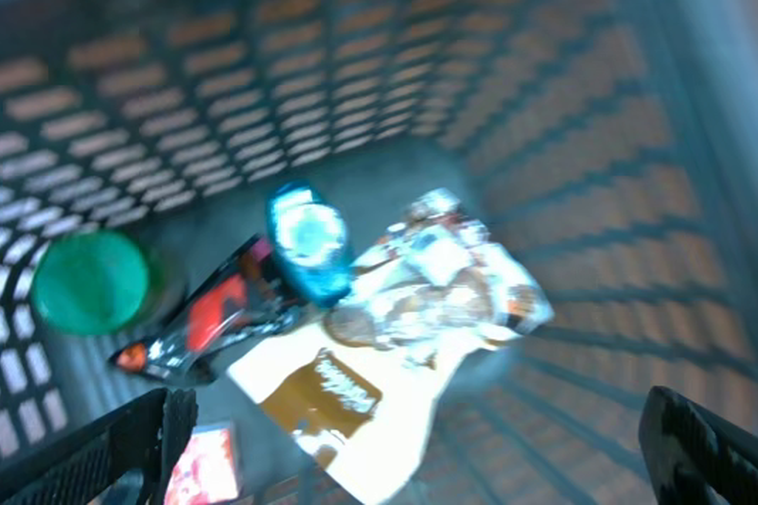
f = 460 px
- From the viewpoint of someone looking back toward the camera, is the round green lid right of the blue bottle at (308,233)?
- yes
- Which half of the photo would a careless crop have to discard to lose the round green lid, right or left?
- left
